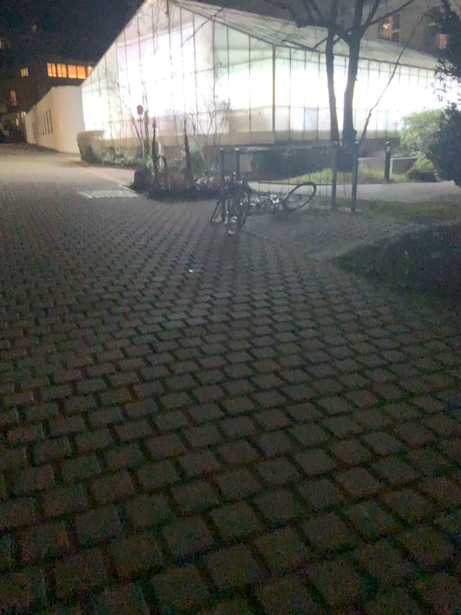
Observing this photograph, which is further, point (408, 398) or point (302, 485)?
point (408, 398)

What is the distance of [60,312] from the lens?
441cm

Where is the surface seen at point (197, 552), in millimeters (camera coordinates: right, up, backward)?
(-118, -907, -1843)

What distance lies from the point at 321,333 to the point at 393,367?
2.30ft

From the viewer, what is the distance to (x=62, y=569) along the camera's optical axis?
5.79ft

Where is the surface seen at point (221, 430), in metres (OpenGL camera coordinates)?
(-0.04, -0.66, -2.61)

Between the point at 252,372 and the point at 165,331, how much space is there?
0.96m

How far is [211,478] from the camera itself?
2244 millimetres

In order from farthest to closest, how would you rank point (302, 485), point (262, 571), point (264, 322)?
point (264, 322) → point (302, 485) → point (262, 571)

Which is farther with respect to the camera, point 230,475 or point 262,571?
point 230,475

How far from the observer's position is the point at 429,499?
213 cm

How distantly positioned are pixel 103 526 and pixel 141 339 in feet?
6.38

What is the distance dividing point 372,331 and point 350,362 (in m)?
0.66

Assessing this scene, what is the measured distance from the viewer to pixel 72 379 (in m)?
3.17

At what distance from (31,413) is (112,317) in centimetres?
158

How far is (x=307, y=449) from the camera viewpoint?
8.08 ft

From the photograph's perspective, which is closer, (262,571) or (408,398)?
(262,571)

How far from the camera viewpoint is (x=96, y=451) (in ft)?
7.95

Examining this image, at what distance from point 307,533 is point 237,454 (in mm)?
565

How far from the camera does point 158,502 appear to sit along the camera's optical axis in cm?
209

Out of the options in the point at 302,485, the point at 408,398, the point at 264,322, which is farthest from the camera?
the point at 264,322

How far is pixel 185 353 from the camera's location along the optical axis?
3537 mm

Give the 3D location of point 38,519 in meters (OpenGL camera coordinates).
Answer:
(-0.74, -0.85, -1.99)
